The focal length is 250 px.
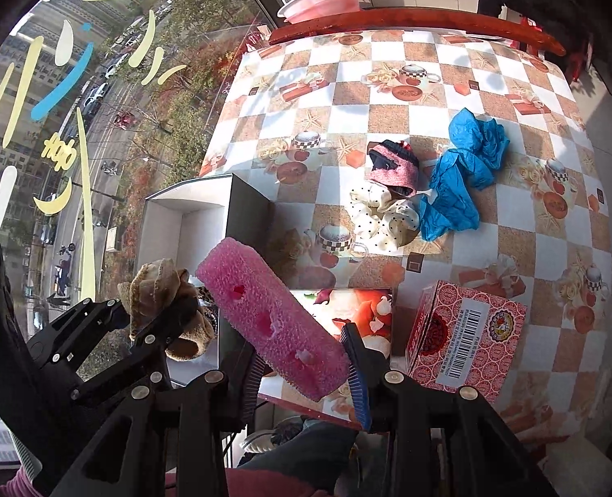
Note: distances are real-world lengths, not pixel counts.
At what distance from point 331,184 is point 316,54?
329 mm

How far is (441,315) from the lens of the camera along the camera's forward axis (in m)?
0.147

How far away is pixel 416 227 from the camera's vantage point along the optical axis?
0.930ft

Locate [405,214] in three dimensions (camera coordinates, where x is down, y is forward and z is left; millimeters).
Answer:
(-41, 282, -119)

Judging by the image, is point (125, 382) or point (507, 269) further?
point (507, 269)

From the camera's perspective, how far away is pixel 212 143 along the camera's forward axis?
468mm

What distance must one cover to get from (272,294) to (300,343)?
22mm

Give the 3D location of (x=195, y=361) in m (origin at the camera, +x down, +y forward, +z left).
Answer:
(0.191, 0.367, 0.189)

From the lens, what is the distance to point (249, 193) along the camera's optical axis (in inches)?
13.33

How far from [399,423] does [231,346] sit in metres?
0.266

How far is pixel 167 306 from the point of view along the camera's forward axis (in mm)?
141

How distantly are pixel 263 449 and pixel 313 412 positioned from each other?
53.9 centimetres

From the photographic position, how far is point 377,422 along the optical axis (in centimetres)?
5.9

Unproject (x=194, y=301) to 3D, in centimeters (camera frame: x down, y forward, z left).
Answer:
(3.6, 15.9, 7.7)

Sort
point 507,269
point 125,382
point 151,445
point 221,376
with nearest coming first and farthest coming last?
1. point 151,445
2. point 221,376
3. point 125,382
4. point 507,269

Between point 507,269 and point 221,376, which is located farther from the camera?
point 507,269

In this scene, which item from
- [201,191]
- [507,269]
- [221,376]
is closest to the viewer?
[221,376]

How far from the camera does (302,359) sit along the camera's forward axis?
0.292 ft

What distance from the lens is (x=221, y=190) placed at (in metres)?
0.361

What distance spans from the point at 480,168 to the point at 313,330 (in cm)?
30.2

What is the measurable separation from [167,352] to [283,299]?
118 mm

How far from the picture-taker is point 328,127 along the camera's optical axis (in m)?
0.378

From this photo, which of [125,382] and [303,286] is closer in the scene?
[125,382]
